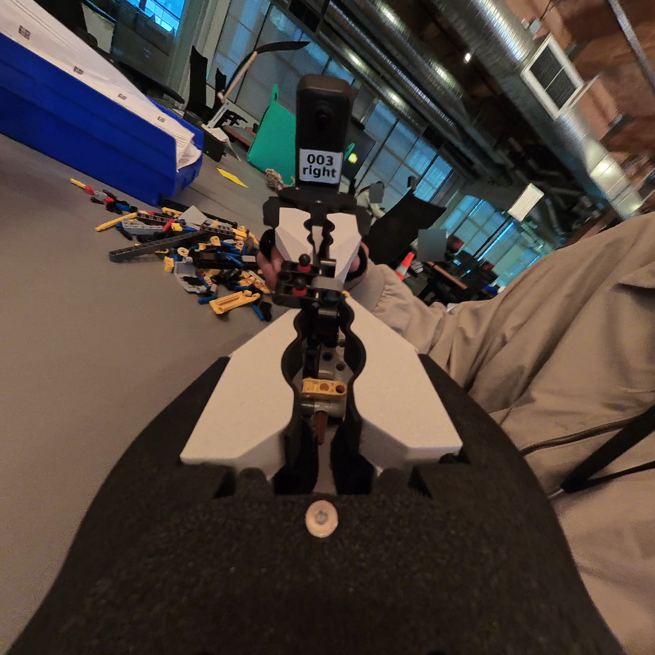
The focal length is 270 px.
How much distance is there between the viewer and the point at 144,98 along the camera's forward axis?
1.497ft

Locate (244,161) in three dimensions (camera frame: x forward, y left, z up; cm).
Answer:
(120.5, 36.6, 72.8)

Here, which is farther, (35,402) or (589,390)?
(589,390)

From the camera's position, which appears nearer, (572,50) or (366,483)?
(366,483)

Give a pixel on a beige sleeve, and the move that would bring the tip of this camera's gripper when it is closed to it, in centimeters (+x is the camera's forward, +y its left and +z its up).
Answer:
[531,336], offset (20.0, -26.2, -2.6)

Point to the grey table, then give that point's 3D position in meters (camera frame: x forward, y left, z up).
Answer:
[88, 354], at (0.187, 0.162, -0.018)

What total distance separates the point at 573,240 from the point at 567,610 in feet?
19.644

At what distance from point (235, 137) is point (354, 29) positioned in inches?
155.21

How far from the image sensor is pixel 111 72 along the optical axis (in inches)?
16.89

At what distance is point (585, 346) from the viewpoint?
0.986ft

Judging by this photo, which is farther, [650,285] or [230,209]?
[230,209]

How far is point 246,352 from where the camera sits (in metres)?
0.096

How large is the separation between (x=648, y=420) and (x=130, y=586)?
0.354 metres

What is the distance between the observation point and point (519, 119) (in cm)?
414.0

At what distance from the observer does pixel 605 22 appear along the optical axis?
278.0 centimetres

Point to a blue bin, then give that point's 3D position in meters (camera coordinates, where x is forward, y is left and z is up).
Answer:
[106, 142], at (0.347, 0.279, 0.234)

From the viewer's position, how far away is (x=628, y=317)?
0.921ft

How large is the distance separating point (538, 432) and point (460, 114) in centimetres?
594.1

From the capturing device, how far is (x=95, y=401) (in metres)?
0.168

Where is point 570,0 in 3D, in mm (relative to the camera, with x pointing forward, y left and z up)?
(2810, -2489, 3347)
